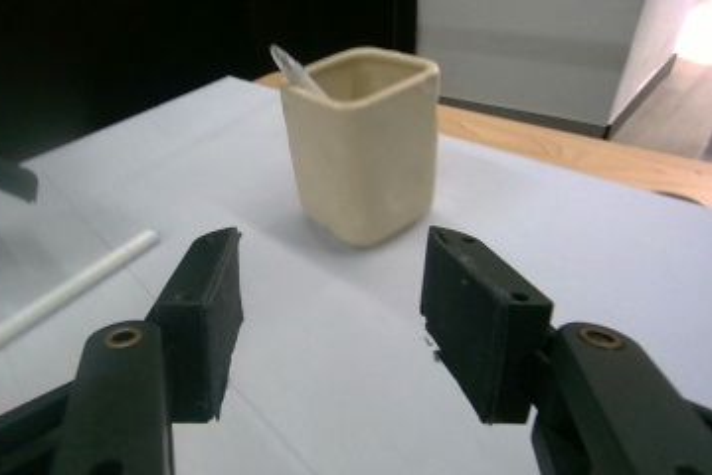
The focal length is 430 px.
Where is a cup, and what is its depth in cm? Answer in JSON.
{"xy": [362, 129], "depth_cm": 23.8}
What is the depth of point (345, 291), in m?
0.271
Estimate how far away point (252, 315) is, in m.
0.267
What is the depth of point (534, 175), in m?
0.335
